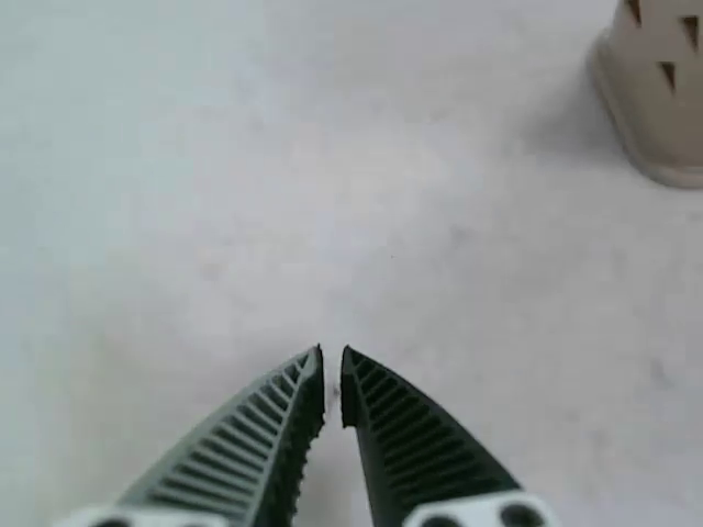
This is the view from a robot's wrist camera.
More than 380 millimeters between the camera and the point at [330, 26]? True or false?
false

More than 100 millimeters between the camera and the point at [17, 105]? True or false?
true

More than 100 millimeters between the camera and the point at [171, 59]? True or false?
true

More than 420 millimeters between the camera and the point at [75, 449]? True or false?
false

